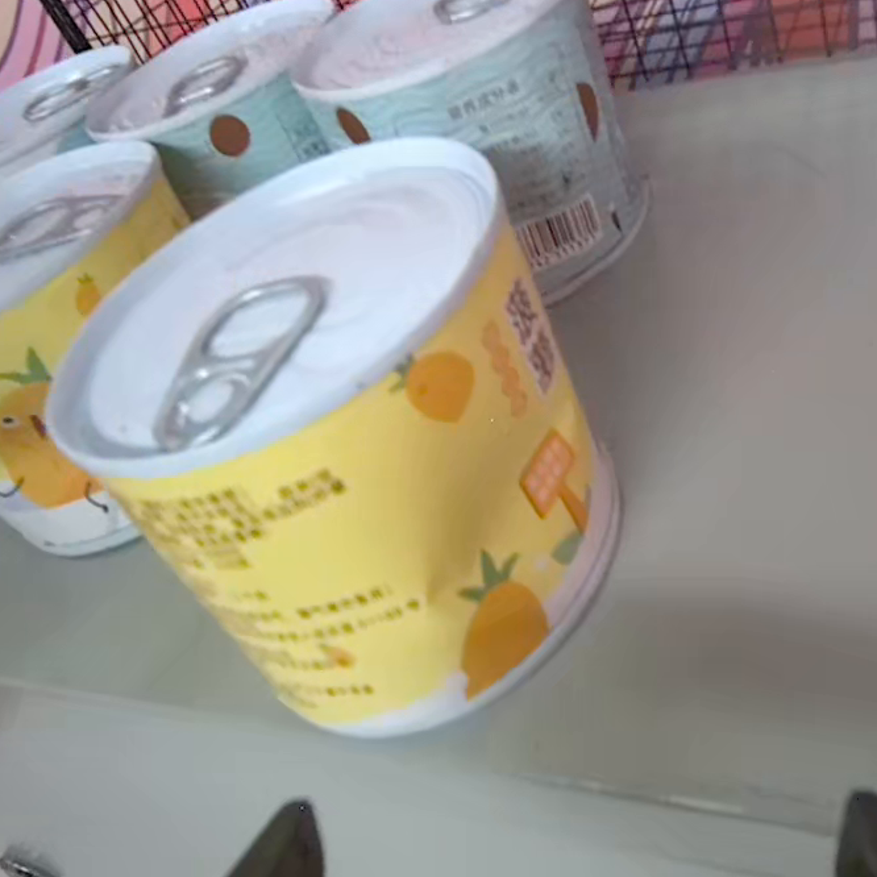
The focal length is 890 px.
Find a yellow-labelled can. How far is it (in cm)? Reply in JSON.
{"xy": [312, 393], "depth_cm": 11.3}
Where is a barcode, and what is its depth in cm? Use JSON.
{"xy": [557, 233], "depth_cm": 21.5}
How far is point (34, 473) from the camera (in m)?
0.200
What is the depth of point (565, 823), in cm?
14.0
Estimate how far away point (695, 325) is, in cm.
19.4
